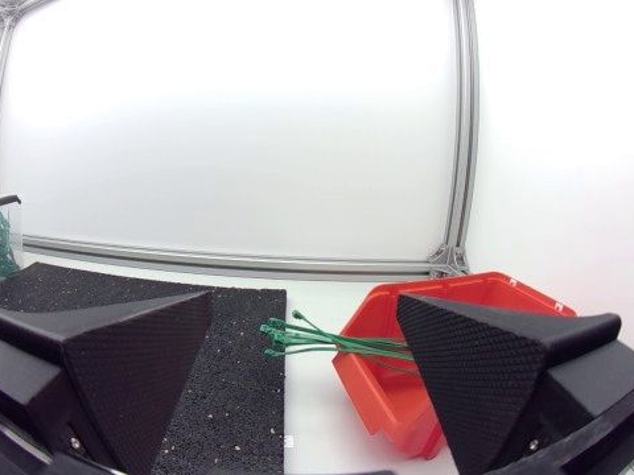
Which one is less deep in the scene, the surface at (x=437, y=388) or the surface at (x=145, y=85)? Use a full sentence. Of the surface at (x=437, y=388) and the surface at (x=145, y=85), the lower depth value goes to the surface at (x=437, y=388).
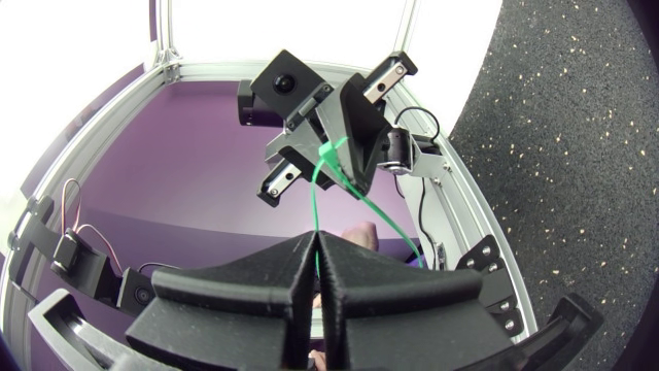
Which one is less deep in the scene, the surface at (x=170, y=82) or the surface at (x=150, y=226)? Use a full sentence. Of the surface at (x=170, y=82) and the surface at (x=150, y=226), the lower depth value goes to the surface at (x=170, y=82).
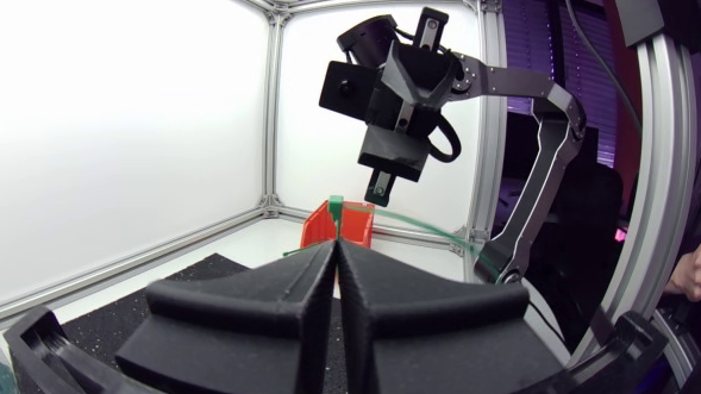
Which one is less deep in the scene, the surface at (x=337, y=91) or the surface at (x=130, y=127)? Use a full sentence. Of the surface at (x=337, y=91) and the surface at (x=130, y=127), the lower depth value goes to the surface at (x=337, y=91).
